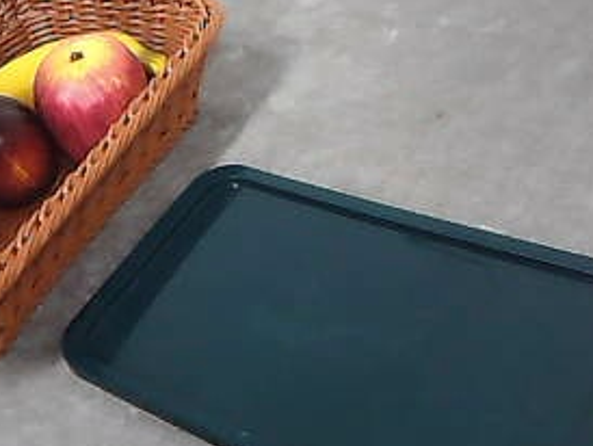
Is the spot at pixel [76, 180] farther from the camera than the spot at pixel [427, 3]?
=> nope
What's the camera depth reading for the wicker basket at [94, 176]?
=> 51.2 cm
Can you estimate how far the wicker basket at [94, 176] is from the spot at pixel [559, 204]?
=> 23.7 cm
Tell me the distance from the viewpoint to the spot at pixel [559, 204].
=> 51.6 cm
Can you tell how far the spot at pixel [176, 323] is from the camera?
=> 50.4 cm
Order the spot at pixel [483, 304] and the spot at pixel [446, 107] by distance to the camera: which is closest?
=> the spot at pixel [483, 304]
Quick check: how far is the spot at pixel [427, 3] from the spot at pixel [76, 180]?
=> 27.6 cm
